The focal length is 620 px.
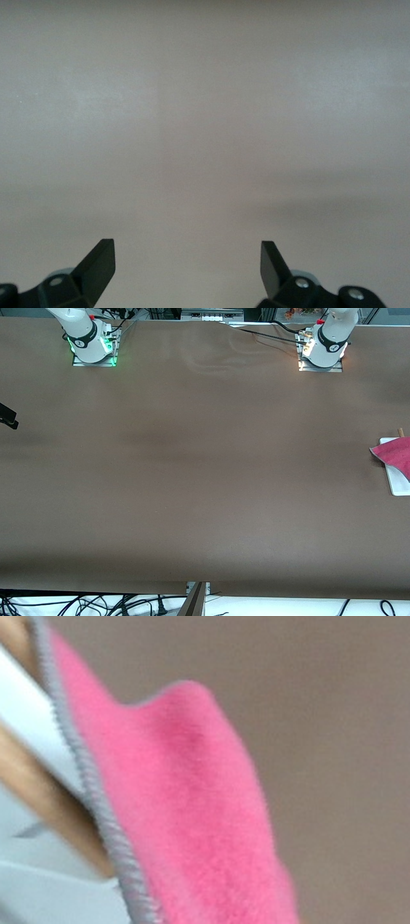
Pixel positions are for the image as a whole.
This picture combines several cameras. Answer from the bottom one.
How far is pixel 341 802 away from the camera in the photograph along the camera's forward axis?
0.46 meters

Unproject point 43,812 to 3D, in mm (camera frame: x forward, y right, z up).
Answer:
(201, -49, -13)

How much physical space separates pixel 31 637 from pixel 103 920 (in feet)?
0.62

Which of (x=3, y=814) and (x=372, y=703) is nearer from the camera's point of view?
(x=3, y=814)

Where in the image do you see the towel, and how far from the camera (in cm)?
(200, 878), 15.3 cm

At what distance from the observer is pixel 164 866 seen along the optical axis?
0.479ft

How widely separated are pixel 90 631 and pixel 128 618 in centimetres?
2.5

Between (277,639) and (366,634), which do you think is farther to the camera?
(366,634)

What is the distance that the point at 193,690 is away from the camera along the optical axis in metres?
0.21

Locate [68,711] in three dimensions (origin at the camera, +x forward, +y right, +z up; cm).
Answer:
(17.8, -3.6, 1.6)

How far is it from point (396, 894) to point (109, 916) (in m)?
0.26

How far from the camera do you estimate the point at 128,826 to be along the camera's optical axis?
14.6 cm

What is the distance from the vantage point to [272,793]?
1.402 feet

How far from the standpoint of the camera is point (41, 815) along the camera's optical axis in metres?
0.20

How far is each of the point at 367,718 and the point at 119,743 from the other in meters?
0.34

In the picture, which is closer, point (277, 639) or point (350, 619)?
point (277, 639)

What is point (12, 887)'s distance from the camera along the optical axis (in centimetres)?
33.1

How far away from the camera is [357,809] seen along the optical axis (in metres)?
0.47
